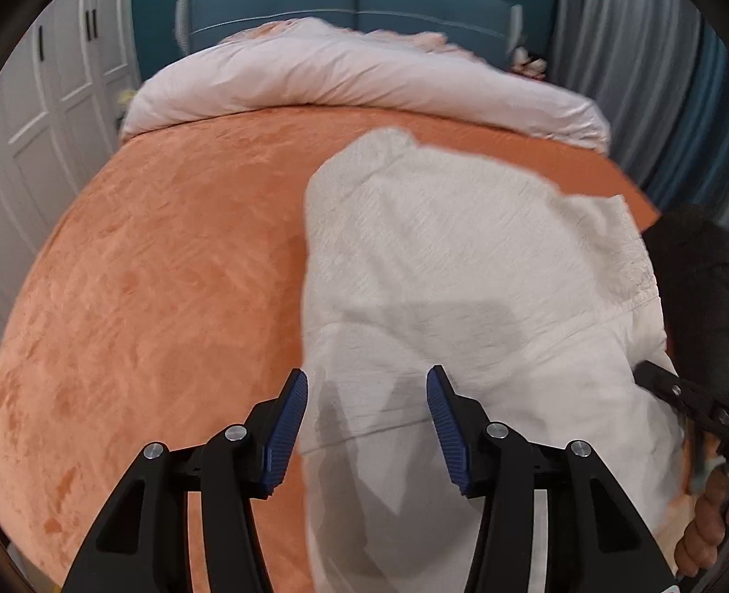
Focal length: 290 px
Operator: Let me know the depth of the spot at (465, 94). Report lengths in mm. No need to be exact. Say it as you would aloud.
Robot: six hundred thirteen millimetres
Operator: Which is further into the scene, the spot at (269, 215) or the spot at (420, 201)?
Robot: the spot at (269, 215)
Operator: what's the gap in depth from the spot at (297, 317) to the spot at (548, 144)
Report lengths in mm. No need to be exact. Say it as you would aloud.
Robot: three hundred ninety-five millimetres
